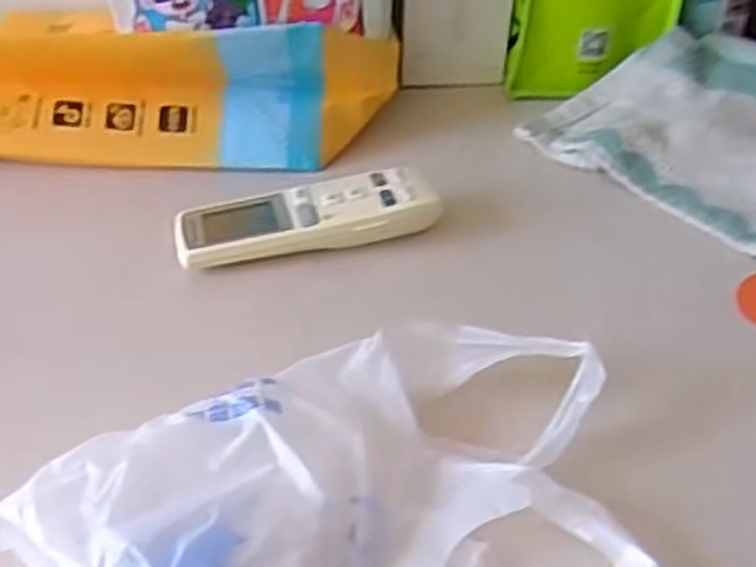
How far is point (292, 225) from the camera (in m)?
0.483
